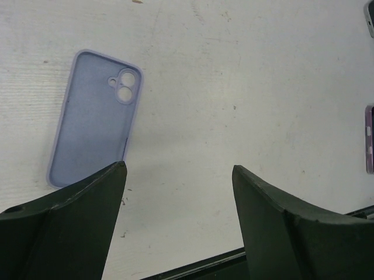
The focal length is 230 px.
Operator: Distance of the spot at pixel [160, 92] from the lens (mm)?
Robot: 287 mm
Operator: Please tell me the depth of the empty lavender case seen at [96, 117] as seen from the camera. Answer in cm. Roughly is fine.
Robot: 26 cm
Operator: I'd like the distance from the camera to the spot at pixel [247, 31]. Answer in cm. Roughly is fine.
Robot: 33 cm
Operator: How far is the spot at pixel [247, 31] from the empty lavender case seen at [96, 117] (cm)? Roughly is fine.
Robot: 24 cm
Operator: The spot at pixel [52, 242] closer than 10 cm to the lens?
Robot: yes
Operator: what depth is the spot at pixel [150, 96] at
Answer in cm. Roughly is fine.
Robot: 28 cm
